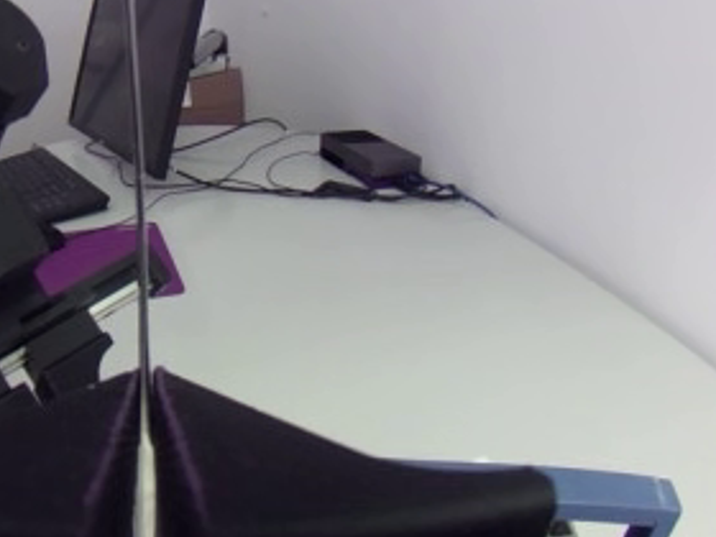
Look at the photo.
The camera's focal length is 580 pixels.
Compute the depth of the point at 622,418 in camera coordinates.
54.6 centimeters
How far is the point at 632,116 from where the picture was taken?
71.3 centimeters
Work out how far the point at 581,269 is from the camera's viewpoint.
85.4 centimeters
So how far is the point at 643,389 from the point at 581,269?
29.5 centimeters
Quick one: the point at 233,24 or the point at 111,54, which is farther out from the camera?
the point at 233,24
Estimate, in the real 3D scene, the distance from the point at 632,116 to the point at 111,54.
104.4 centimeters
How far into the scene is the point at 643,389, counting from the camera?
58.7 centimeters
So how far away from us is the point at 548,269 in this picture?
84.3 centimeters
